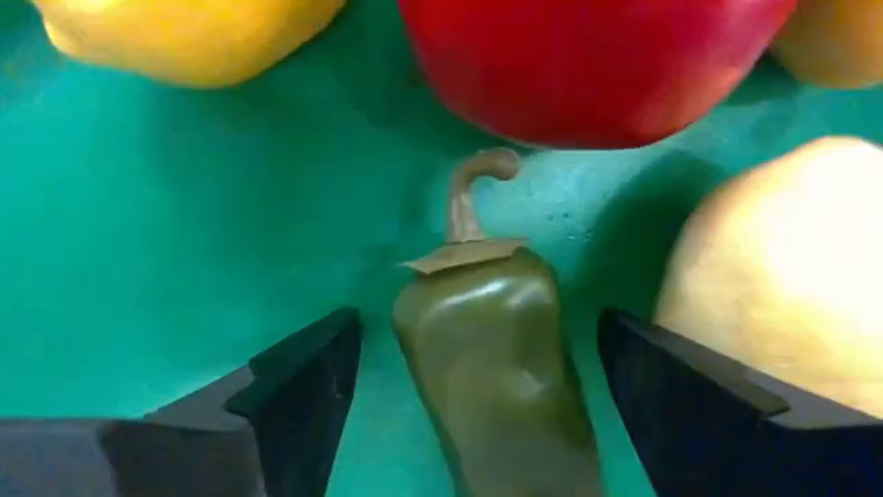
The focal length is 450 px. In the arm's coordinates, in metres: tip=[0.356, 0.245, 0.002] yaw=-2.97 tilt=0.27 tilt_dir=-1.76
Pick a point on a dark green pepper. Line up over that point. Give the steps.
Dark green pepper: at (493, 362)
Spot straight below the gripper: (485, 330)
Gap right in the image ≈ -0.003 m
Gap up in the image ≈ 0.001 m
Image right, in the arm's axes = (cos(yaw), sin(yaw)) = (cos(-2.97), sin(-2.97)) = (-0.985, -0.171)
Image up, in the arm's axes = (-sin(yaw), cos(yaw)) = (0.171, -0.985)
Move = gap right × image right + gap up × image up = -0.003 × (-0.985, -0.171) + 0.001 × (0.171, -0.985) = (0.003, 0.000) m
Goal = tip + move = (0.356, 0.245) + (0.003, 0.000) = (0.359, 0.245) m
Distance to move = √(0.003² + 0.000²) = 0.003 m
Lined up to begin with (within 0.02 m)? 0.003 < 0.02, so yes
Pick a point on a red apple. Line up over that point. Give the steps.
Red apple: at (593, 62)
Spot straight below the gripper: (485, 330)
Gap right in the image ≈ 0.008 m
Gap up in the image ≈ 0.050 m
Image right, in the arm's axes = (cos(yaw), sin(yaw)) = (cos(-2.97), sin(-2.97)) = (-0.985, -0.171)
Image up, in the arm's axes = (-sin(yaw), cos(yaw)) = (0.171, -0.985)
Move = gap right × image right + gap up × image up = 0.008 × (-0.985, -0.171) + 0.050 × (0.171, -0.985) = (0.001, -0.051) m
Goal = tip + move = (0.356, 0.245) + (0.001, -0.051) = (0.357, 0.194) m
Distance to move = √(0.001² + (-0.051)²) = 0.051 m
Lined up to begin with (within 0.02 m)? 0.051 ≥ 0.02, so no
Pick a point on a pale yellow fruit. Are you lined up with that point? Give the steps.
Pale yellow fruit: at (780, 276)
Spot straight below the gripper: (485, 330)
Gap right in the image ≈ 0.045 m
Gap up in the image ≈ 0.018 m
Image right, in the arm's axes = (cos(yaw), sin(yaw)) = (cos(-2.97), sin(-2.97)) = (-0.985, -0.171)
Image up, in the arm's axes = (-sin(yaw), cos(yaw)) = (0.171, -0.985)
Move = gap right × image right + gap up × image up = 0.045 × (-0.985, -0.171) + 0.018 × (0.171, -0.985) = (-0.041, -0.025) m
Goal = tip + move = (0.356, 0.245) + (-0.041, -0.025) = (0.315, 0.220) m
Distance to move = √((-0.041)² + (-0.025)²) = 0.048 m
Lined up (within 0.02 m)? 0.048 ≥ 0.02, so no
